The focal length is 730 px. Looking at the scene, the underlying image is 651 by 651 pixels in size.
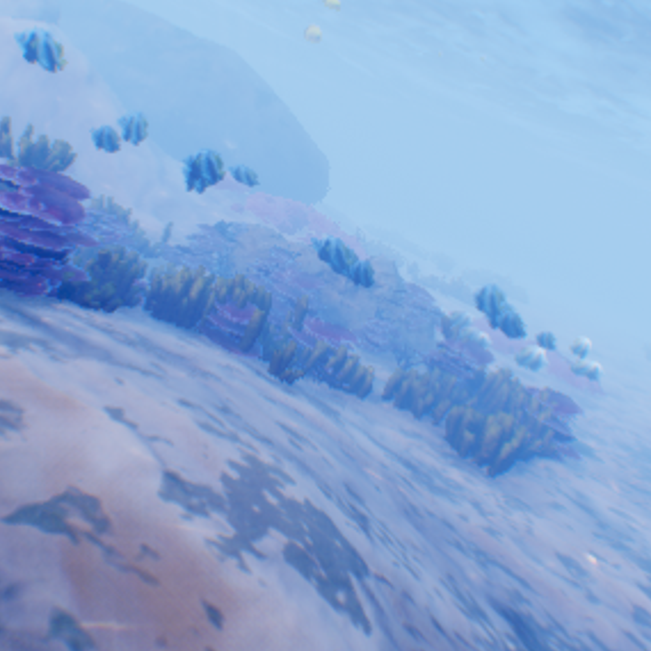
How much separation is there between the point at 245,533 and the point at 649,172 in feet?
221

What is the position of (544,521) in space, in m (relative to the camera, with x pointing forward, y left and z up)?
(10.38, -2.92, -2.53)

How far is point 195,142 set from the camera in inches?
1167

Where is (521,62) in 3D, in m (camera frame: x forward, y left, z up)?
(40.50, -11.31, 15.24)

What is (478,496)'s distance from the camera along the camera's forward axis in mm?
10134

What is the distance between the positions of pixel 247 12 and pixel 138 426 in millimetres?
62214

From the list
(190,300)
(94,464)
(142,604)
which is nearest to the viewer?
(142,604)

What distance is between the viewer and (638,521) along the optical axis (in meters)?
12.0

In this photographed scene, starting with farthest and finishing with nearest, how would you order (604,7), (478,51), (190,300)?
(478,51), (604,7), (190,300)

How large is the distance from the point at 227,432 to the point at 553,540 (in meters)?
6.26

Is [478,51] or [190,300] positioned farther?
[478,51]

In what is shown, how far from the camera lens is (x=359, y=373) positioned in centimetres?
1206

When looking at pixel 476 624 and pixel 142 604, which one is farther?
pixel 476 624

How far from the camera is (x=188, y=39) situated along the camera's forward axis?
31396 mm

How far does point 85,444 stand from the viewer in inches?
152

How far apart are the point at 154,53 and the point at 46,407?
99.2 feet

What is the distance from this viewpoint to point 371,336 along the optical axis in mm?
15651

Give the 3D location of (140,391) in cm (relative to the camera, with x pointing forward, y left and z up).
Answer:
(495, 123, -41)

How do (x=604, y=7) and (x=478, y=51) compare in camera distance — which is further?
(x=478, y=51)

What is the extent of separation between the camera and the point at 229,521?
4007 millimetres

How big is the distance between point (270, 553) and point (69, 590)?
50.6 inches

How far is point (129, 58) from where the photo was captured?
30641mm

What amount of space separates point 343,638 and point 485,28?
3731 centimetres
